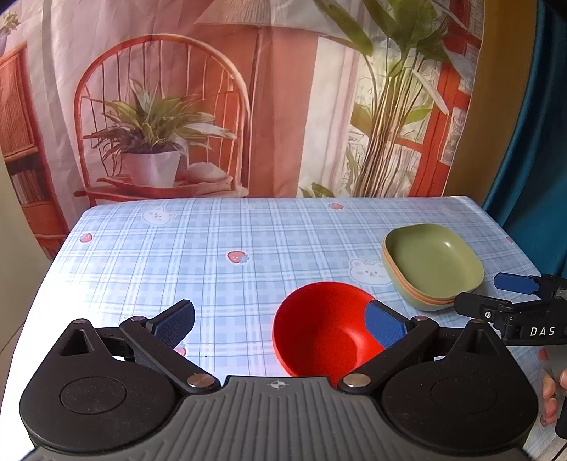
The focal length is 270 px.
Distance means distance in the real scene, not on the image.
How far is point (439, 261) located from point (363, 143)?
0.30 metres

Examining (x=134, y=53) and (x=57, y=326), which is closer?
(x=57, y=326)

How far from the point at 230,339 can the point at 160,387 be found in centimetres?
23.4

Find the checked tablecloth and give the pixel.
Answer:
[220, 248]

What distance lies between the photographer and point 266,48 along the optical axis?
39.4 centimetres

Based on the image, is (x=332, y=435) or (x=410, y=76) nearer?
(x=332, y=435)

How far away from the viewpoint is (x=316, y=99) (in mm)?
472

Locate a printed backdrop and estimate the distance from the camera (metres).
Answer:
(248,99), 0.460 metres

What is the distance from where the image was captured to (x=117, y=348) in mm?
83

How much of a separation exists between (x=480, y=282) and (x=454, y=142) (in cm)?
41.9

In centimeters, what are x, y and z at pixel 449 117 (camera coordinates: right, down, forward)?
(40.8, -28.9, 48.6)

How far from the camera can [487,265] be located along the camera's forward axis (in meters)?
0.39

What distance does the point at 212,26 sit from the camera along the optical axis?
0.35 m

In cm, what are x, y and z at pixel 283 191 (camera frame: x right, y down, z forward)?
(1.2, -11.3, 61.8)

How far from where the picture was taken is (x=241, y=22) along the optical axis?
0.35 m

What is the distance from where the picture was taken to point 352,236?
16.88 inches

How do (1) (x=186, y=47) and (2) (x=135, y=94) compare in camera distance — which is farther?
(2) (x=135, y=94)

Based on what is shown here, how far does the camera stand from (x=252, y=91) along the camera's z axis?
451 mm

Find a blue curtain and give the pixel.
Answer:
(532, 142)

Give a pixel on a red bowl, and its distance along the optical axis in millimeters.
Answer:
(321,328), 282 millimeters

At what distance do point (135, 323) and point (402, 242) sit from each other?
39.9 centimetres
